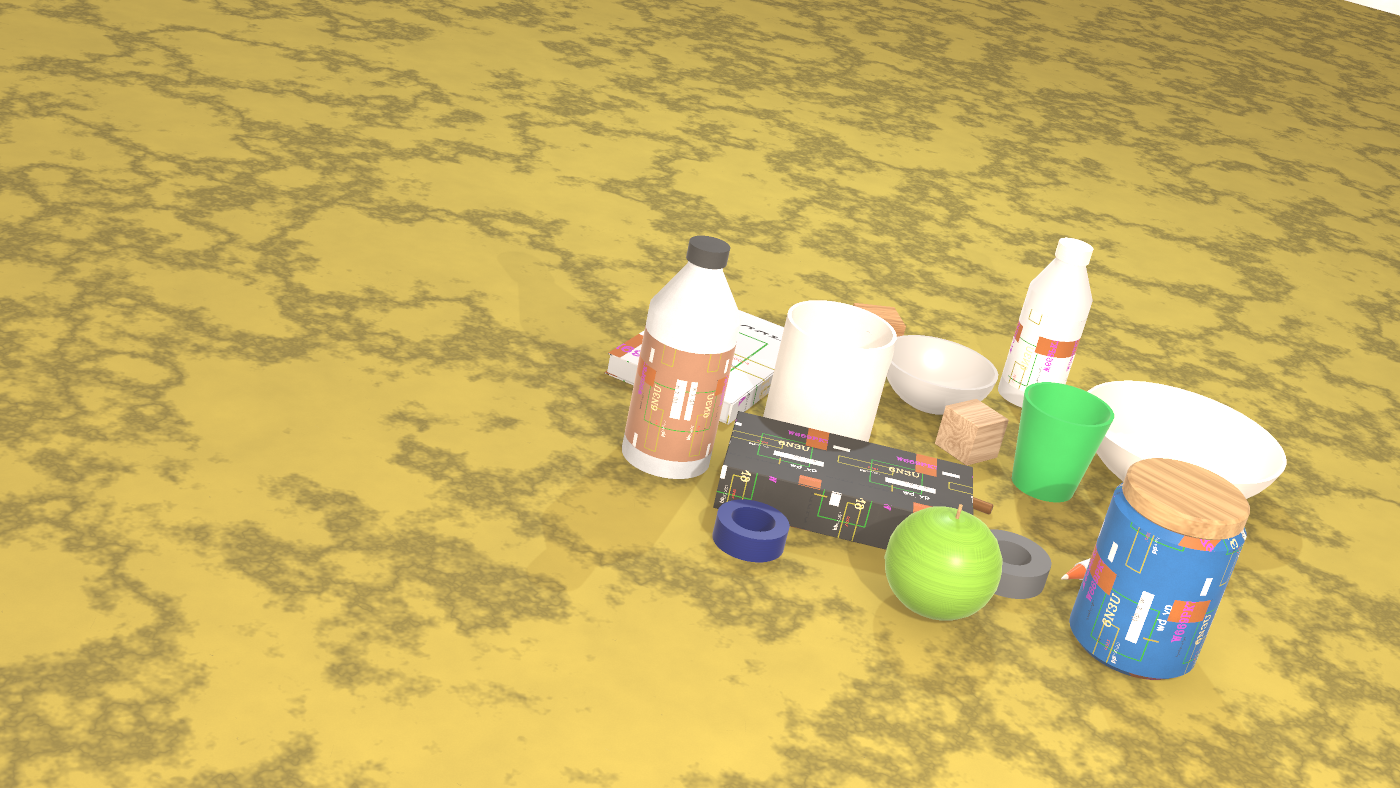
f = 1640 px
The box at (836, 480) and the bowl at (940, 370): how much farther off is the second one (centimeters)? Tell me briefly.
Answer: Around 26 cm, I think.
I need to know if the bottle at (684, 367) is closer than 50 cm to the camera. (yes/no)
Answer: no
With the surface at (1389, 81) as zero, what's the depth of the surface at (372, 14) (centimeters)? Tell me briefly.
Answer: Looks like -87 cm.
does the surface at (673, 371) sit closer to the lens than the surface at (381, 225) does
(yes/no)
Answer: yes
